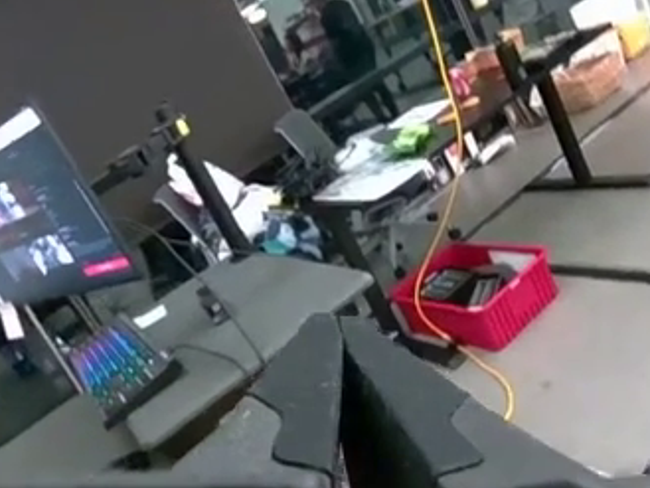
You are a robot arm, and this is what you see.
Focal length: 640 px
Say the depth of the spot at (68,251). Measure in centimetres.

101.8 centimetres

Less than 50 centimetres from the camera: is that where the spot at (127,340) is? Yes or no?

no

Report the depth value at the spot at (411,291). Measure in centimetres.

279.1 centimetres

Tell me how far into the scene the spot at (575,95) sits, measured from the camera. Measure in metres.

4.107 metres

